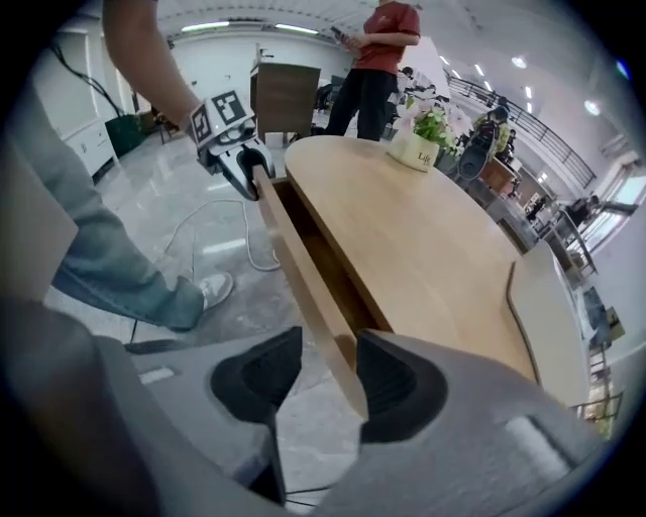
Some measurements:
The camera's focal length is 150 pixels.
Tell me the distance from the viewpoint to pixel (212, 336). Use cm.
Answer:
41.8
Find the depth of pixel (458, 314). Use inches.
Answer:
4.4
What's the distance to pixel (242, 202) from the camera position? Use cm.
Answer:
80.9
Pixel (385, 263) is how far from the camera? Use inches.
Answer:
5.1
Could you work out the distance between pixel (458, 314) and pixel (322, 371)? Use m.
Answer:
0.489
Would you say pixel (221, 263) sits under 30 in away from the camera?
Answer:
yes
